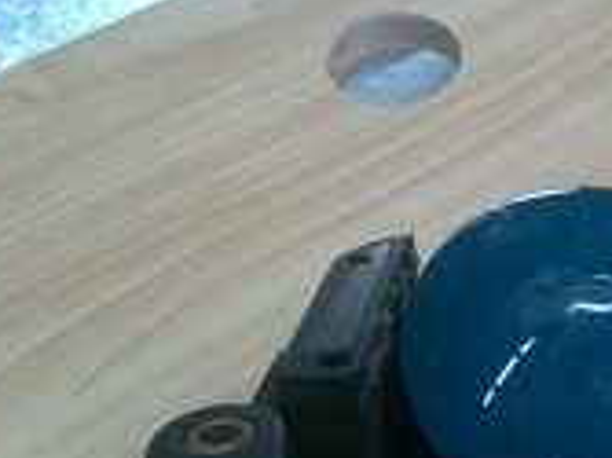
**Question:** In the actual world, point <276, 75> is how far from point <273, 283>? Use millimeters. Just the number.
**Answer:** 92

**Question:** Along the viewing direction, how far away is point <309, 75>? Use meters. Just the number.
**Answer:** 0.306

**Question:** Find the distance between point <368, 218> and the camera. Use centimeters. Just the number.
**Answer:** 26.2

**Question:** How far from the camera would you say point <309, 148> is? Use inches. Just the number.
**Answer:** 11.2

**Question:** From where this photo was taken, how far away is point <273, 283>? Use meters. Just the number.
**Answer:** 0.254

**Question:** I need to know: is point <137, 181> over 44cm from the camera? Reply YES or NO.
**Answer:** NO

